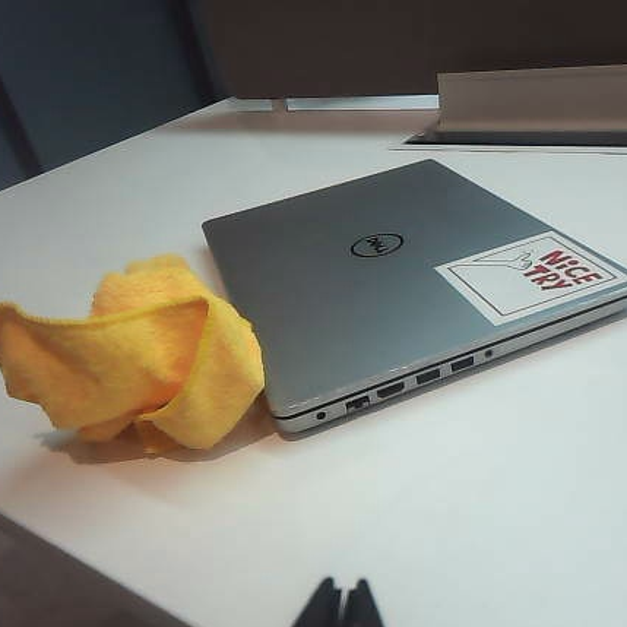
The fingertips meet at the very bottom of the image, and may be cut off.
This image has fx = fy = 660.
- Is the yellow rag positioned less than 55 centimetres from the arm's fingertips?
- Yes
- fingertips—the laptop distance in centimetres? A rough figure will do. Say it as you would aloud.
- Thirty-five centimetres
